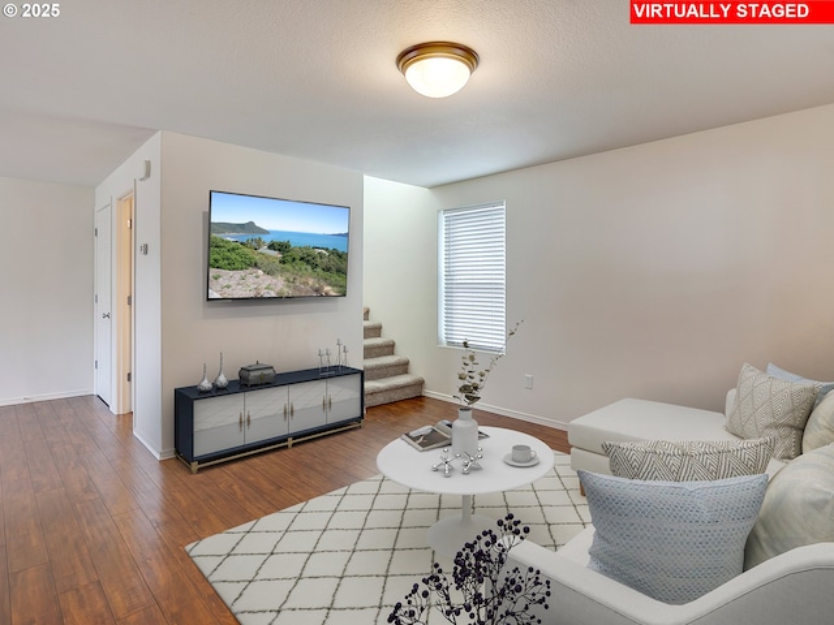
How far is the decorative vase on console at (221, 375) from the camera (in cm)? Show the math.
Opposite edges: (223, 352), (215, 388)
Real span ≈ 27.6 cm
Span in the image = √((223 - 215)² + (388 - 352)²) = 37 px
Focal length ≈ 460 px
Distance from the camera = focal length · real span / span in the image = 460 · 27.6 / 37 = 343.1 cm
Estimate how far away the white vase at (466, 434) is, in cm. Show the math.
Opposite edges: (464, 406), (463, 457)
Real span ≈ 26.2 cm
Span in the image = √((464 - 463)² + (457 - 406)²) = 51 px
Distance from the camera = focal length · real span / span in the image = 460 · 26.2 / 51 = 236.3 cm
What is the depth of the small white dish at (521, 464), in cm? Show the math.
Opposite edges: (503, 461), (539, 461)
Real span ≈ 18.3 cm
Span in the image = 539 - 503 = 36 px
Distance from the camera = focal length · real span / span in the image = 460 · 18.3 / 36 = 233.8 cm
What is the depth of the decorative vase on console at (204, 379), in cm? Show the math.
Opposite edges: (206, 364), (198, 391)
Real span ≈ 21.0 cm
Span in the image = √((206 - 198)² + (391 - 364)²) = 28 px
Distance from the camera = focal length · real span / span in the image = 460 · 21.0 / 28 = 345.0 cm
